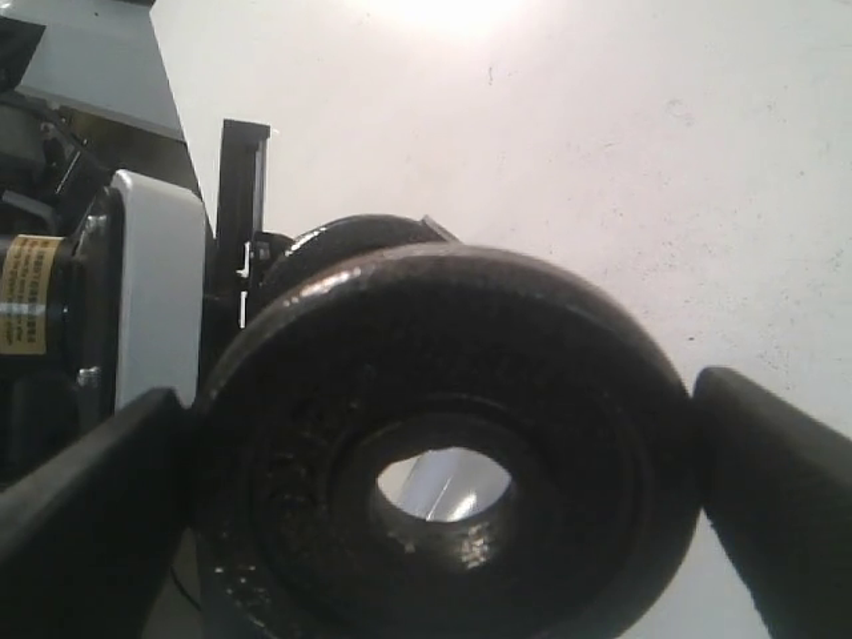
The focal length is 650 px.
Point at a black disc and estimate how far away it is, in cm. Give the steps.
Location: (409, 352)
Endpoints: (201, 441), (692, 441)
Size in the image = 692 − 201 = 491 px
Real size ≈ 7.5 cm
Depth = focal length × real size ÷ size in the image = 650 × 7.5 ÷ 491 = 9.9 cm
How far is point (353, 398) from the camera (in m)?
0.10
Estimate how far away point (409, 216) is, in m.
0.46
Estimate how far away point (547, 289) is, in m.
0.10
